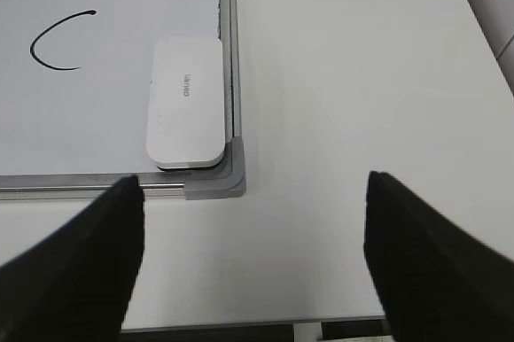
How far into the scene is the dark strip at (89, 11), counting from the camera, in metres?
Answer:
0.452 metres.
How far left/right must the TCP travel to sit in line with the dark strip at (89, 11), in metres?
Answer:
Left: 0.163 metres.
